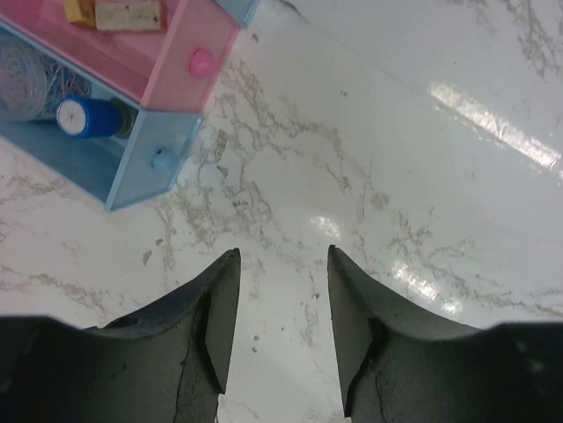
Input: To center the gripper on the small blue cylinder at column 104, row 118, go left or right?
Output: left
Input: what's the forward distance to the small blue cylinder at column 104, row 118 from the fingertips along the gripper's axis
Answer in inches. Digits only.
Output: 4.8
